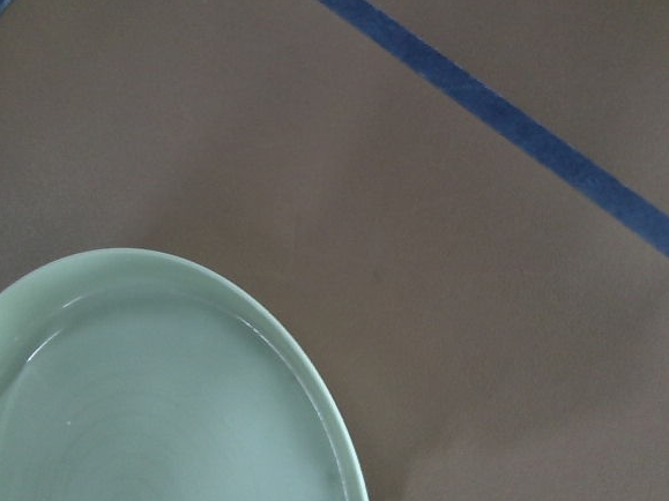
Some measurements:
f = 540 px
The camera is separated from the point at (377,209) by 19.0 cm.
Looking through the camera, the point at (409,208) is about 18.7 cm away.
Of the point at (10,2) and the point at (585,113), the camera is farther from the point at (10,2).
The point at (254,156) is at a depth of 20.2 cm.
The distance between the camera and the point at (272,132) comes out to 20.2 cm.
